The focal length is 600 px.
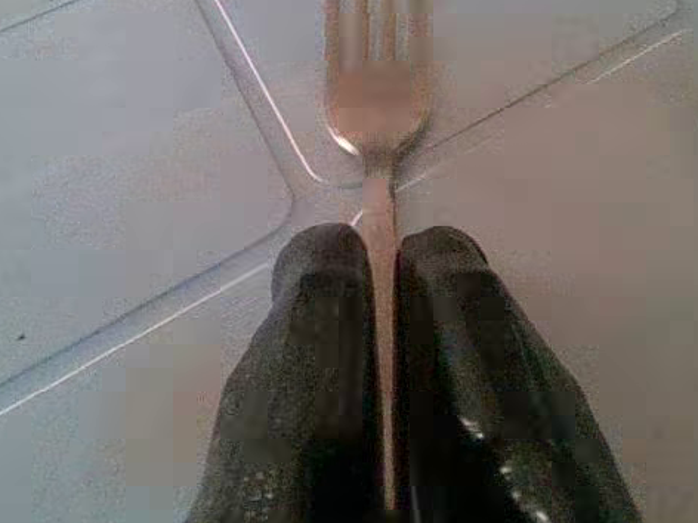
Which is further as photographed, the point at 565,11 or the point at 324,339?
the point at 565,11

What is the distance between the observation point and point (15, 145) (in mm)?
129

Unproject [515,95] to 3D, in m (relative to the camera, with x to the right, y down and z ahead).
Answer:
(0.036, -0.037, 0.131)

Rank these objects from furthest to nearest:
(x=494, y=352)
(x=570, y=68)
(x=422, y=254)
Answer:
(x=570, y=68) > (x=422, y=254) > (x=494, y=352)

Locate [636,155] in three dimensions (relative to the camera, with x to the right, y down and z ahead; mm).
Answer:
(59, -22, 124)

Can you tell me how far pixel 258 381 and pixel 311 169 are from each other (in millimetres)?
64

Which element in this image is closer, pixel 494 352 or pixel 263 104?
pixel 494 352

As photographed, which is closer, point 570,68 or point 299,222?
point 299,222

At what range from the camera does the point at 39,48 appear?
0.482 ft

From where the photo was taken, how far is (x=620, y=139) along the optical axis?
12.6 centimetres

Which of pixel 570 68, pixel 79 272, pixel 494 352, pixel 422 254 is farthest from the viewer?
pixel 570 68

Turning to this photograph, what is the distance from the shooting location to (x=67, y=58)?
14.3 cm

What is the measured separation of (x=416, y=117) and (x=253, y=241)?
4.6 centimetres

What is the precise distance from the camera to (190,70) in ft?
0.451

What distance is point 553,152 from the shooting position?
124 millimetres

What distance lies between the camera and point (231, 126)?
0.127 m

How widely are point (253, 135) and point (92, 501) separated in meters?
0.075

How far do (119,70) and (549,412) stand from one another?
12.5 centimetres

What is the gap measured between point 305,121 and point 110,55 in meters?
0.056

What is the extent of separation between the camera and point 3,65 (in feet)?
0.474

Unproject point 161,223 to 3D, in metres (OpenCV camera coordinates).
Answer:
(-0.037, -0.007, 0.116)

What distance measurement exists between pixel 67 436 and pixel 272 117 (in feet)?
0.243

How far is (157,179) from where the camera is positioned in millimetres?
122
